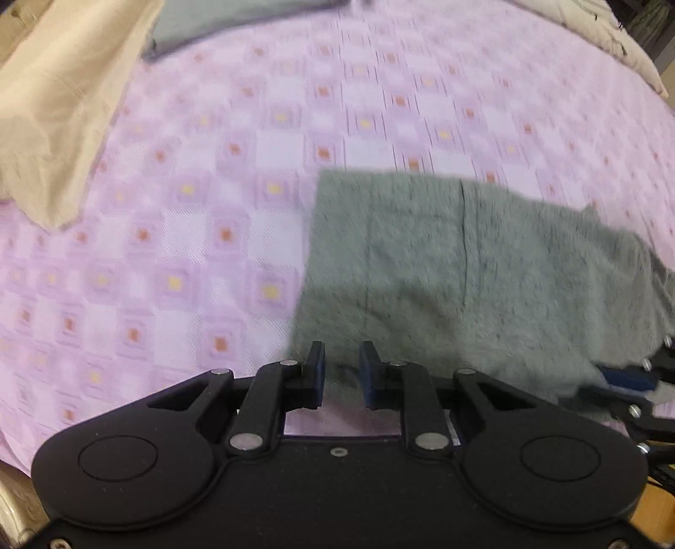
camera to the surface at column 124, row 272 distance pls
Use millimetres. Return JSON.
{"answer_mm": 229}

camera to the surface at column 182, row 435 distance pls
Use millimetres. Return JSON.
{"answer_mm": 56}

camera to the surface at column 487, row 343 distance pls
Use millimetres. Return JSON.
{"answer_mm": 198}

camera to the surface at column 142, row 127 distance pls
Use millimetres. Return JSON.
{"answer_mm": 273}

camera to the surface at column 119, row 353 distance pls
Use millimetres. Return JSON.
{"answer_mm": 210}

